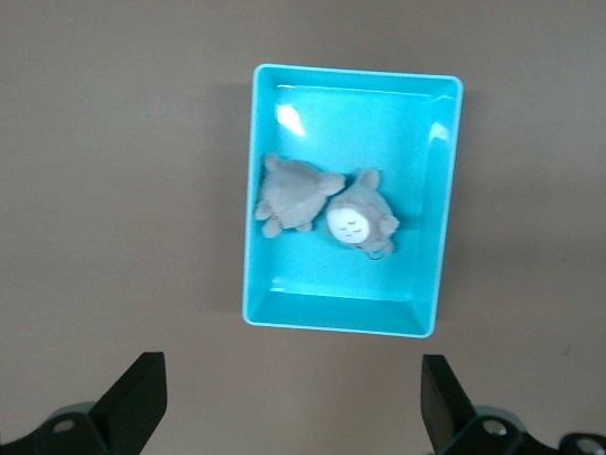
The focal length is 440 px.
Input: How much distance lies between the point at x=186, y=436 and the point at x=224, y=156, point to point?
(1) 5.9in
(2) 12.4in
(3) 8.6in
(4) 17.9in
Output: 4
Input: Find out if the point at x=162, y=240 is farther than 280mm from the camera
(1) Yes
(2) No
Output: 1
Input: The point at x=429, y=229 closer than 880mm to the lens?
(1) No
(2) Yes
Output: 2
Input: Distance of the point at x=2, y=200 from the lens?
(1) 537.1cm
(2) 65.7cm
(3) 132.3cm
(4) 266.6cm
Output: 2
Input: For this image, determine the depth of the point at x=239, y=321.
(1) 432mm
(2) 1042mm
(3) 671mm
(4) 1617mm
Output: 3
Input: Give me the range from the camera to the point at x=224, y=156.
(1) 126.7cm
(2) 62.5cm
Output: 2
